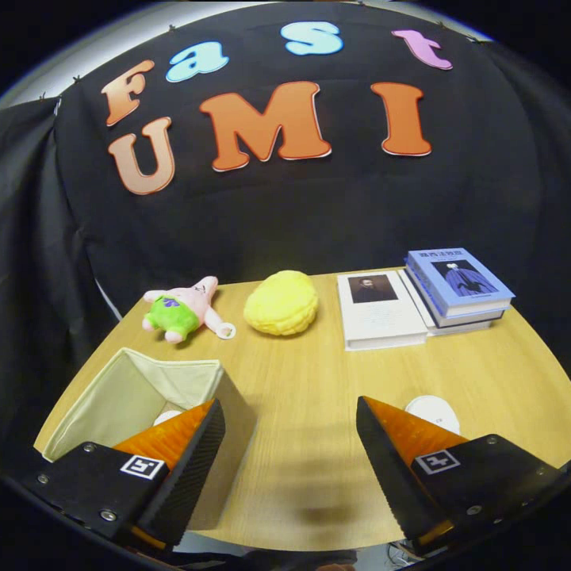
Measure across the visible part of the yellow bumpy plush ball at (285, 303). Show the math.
True size ≈ 16.2 cm
Opposite edges: (245, 322), (315, 290)
Size in pixels = √((315 − 245)² + (322 − 290)²) = 77 px
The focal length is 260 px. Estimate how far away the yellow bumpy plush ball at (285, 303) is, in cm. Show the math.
Distance from the camera = focal length × true size / size in pixels = 260 × 16.2 / 77 = 54.7 cm
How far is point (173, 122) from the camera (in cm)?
58.9
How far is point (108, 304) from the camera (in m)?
0.990
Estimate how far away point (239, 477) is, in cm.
27.4
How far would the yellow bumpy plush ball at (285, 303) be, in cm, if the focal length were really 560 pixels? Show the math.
Distance from the camera = focal length × true size / size in pixels = 560 × 16.2 / 77 = 117.8 cm
